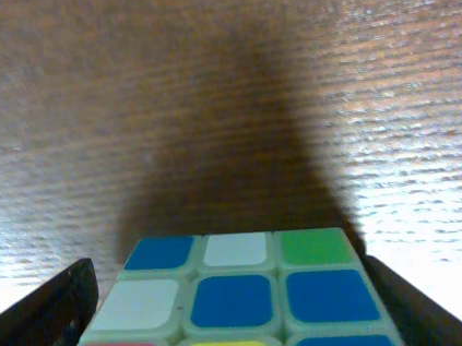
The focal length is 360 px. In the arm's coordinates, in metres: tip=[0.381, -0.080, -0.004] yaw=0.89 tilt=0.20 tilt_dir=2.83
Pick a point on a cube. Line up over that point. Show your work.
Cube: pixel (234, 303)
Where the gripper would land: (216, 264)
Gap right in the picture ≈ 0.006 m
Gap up in the picture ≈ 0.009 m (measured in the arm's xy plane; from this camera angle, the point appears below the landing spot)
Picture right, in the arm's axes = (cos(yaw), sin(yaw)) = (cos(0.89), sin(0.89)) = (0.629, 0.777)
Picture up, in the arm's axes = (-sin(yaw), cos(yaw)) = (-0.777, 0.629)
Move = gap right · picture right + gap up · picture up = 0.006 · (0.629, 0.777) + 0.009 · (-0.777, 0.629) = (-0.003, 0.010) m
New position = tip + move = (0.381, -0.080) + (-0.003, 0.010) = (0.378, -0.070) m
Length of the move = √((-0.003)² + 0.010²) = 0.010 m
Lined up to begin with (within 0.02 m)? 0.010 < 0.02, so yes
